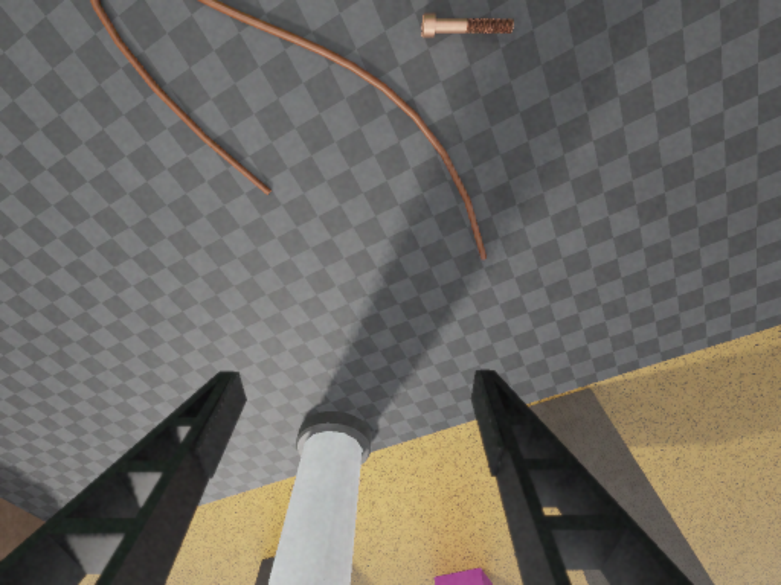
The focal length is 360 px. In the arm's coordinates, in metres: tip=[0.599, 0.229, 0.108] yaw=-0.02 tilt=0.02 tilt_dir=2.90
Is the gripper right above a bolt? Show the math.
Bolt: pixel (464, 25)
Where the gripper would land: (381, 207)
Error right in the image ≈ 0.054 m
Error up in the image ≈ 0.120 m
Image right, in the arm's axes = (cos(yaw), sin(yaw)) = (cos(-0.02), sin(-0.02)) = (1.000, -0.020)
Image up, in the arm's axes = (-sin(yaw), cos(yaw)) = (0.020, 1.000)
Move = error right × image right + error up × image up = 0.054 × (1.000, -0.020) + 0.120 × (0.020, 1.000) = (0.056, 0.119) m
Goal = tip + move = (0.599, 0.229) + (0.056, 0.119) = (0.655, 0.348) m
Distance to move = √(0.056² + 0.119²) = 0.132 m
Lined up (within 0.02 m)? 0.132 ≥ 0.02, so no
